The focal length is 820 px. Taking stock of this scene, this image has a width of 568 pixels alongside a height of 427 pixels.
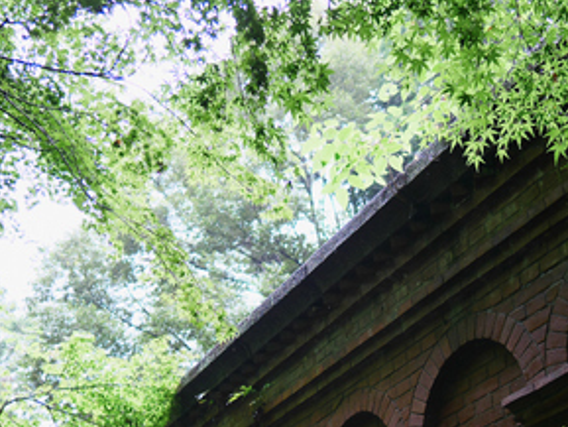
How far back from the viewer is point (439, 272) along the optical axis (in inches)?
252

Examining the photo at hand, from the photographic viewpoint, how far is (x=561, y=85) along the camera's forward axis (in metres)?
4.16

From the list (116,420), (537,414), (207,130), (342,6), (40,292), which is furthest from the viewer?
(40,292)

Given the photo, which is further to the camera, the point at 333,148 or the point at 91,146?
the point at 91,146

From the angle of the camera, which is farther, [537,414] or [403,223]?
[403,223]

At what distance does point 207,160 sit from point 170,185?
57.8ft

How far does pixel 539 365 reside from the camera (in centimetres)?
519

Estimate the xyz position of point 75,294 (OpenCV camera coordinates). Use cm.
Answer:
(-613, 242, 2467)

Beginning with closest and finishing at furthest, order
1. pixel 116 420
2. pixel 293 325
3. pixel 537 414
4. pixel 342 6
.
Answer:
1. pixel 342 6
2. pixel 537 414
3. pixel 293 325
4. pixel 116 420

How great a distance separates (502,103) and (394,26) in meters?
0.77

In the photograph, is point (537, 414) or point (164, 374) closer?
point (537, 414)

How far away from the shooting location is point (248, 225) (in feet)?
71.8

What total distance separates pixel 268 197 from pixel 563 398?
2670 millimetres

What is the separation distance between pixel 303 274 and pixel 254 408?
69.8 inches

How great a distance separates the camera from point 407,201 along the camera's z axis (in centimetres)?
671

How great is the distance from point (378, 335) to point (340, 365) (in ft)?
2.09

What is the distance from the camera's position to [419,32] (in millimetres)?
4122

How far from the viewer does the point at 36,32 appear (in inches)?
218

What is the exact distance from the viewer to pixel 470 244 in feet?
20.1

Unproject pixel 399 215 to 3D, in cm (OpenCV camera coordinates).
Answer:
(97, 2, 687)

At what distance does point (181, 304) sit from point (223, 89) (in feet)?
8.59

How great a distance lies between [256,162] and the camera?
6.96m

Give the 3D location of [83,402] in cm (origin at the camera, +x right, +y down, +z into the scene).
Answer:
(-244, 232, 1008)
